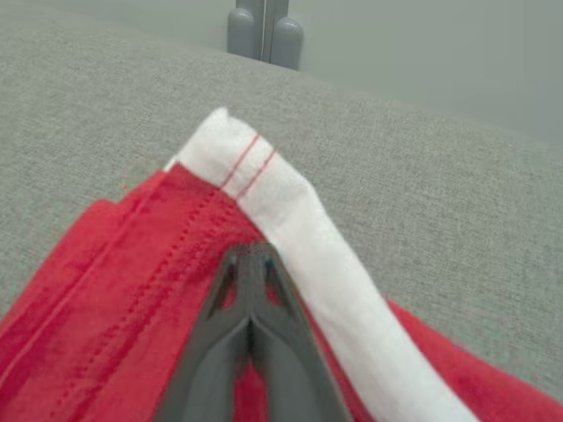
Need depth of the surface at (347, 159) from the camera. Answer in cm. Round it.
21 centimeters
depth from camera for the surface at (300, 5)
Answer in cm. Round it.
55 centimeters
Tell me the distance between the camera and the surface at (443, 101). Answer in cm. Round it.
58 centimeters
